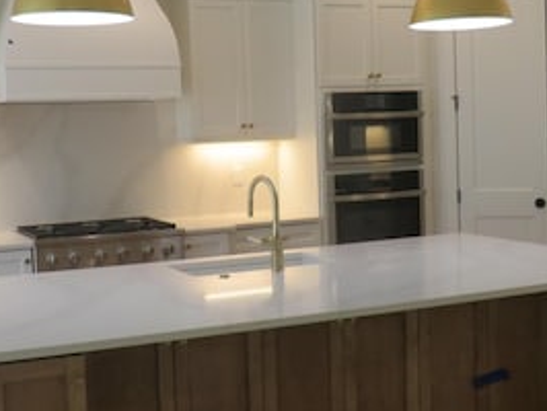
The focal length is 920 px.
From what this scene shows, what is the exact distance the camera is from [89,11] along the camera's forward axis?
2845mm

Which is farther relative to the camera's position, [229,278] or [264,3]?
[264,3]

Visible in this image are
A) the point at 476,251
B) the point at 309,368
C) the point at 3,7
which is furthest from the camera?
the point at 3,7

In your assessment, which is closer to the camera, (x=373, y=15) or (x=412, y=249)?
(x=412, y=249)

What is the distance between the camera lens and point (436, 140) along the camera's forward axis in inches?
231

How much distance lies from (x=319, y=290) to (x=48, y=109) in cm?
284

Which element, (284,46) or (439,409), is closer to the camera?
(439,409)

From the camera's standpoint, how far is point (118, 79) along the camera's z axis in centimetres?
500

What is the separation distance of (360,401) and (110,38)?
260cm

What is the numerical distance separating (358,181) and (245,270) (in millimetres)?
2130

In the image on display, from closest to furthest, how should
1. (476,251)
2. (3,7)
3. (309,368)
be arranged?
(309,368) → (476,251) → (3,7)

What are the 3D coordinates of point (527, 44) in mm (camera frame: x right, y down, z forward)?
(1537, -980, 5596)

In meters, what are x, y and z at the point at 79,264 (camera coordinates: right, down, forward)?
(-1.04, 0.31, 4.93)

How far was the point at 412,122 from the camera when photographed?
579 cm

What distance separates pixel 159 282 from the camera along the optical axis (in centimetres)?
336

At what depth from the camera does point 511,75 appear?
5.64 m

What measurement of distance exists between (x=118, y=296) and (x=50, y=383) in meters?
0.54

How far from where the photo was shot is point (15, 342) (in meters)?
2.55

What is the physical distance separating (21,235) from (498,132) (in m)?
2.91

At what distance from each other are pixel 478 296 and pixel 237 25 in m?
3.02

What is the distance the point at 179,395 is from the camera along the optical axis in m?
3.03

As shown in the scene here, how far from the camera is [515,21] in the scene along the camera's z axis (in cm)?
560

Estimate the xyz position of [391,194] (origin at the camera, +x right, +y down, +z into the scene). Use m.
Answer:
(0.74, -0.07, 5.76)
